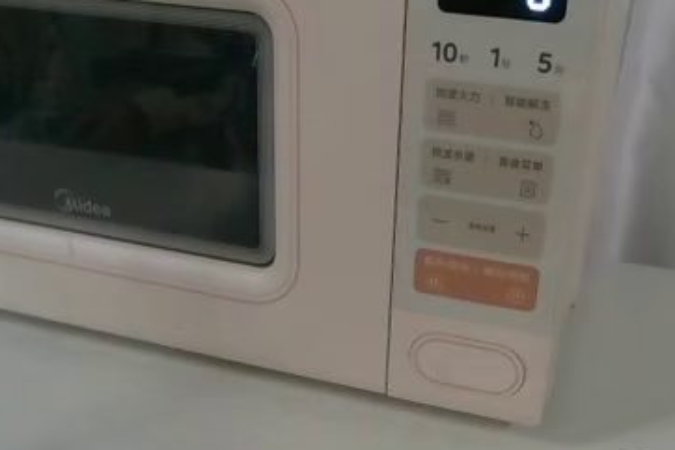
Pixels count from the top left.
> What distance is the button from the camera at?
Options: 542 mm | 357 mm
357 mm
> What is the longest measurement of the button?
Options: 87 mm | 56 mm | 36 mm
56 mm
